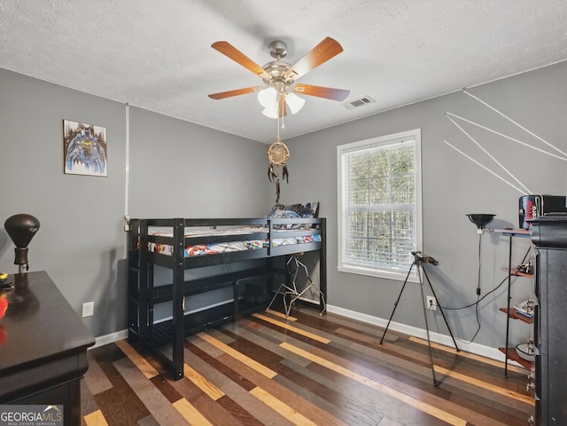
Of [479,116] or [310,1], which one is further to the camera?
[479,116]

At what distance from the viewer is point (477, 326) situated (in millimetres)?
2287

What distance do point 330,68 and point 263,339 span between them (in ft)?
8.06

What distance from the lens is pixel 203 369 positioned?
6.75 ft

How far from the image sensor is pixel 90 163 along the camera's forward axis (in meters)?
2.40

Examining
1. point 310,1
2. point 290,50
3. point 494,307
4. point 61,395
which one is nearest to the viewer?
point 61,395

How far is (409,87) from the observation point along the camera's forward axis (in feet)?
7.66

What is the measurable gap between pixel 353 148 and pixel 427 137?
79 cm

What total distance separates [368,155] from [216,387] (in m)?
2.66

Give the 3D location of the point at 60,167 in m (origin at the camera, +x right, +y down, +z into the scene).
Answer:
(-1.90, -0.39, 2.26)

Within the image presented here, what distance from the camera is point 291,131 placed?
3557mm

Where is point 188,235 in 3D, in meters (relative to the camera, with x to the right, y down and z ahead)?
(-0.78, 0.18, 2.15)

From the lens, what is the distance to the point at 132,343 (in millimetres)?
2480

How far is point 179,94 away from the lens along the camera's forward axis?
2.46m

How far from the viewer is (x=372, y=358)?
223 centimetres

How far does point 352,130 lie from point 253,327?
2.51 metres

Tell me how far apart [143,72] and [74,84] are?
2.30 ft

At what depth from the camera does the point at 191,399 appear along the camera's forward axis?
5.61 ft

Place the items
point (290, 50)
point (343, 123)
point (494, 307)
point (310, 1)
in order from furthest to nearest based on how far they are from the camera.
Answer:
point (343, 123) > point (494, 307) > point (290, 50) > point (310, 1)

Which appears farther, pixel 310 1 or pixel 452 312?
pixel 452 312

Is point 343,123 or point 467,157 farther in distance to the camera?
point 343,123

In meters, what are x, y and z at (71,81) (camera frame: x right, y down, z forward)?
(-1.76, -1.09, 2.20)

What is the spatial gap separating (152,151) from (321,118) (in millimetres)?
1899
